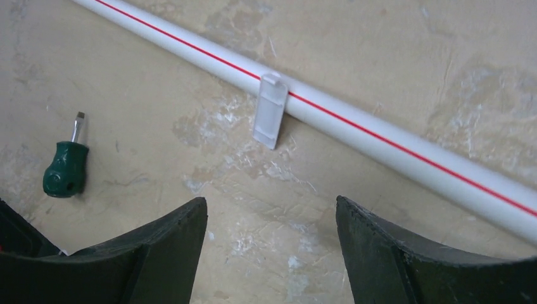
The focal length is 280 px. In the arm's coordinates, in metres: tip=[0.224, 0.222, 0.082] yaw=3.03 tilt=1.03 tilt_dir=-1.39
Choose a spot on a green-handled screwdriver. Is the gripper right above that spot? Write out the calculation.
Green-handled screwdriver: pixel (64, 177)
Spot straight below the gripper: (307, 202)
Gap right in the picture ≈ -0.253 m
Gap up in the picture ≈ 0.022 m
Picture right, in the arm's axes = (cos(yaw), sin(yaw)) = (cos(3.03), sin(3.03)) = (-0.994, 0.111)
Picture up, in the arm's axes = (-sin(yaw), cos(yaw)) = (-0.111, -0.994)
Move = gap right × picture right + gap up × picture up = -0.253 × (-0.994, 0.111) + 0.022 × (-0.111, -0.994) = (0.249, -0.050) m
Goal = tip + move = (0.224, 0.222) + (0.249, -0.050) = (0.473, 0.172) m
Distance to move = √(0.249² + (-0.050)²) = 0.254 m
Lined up (within 0.02 m)? 0.254 ≥ 0.02, so no
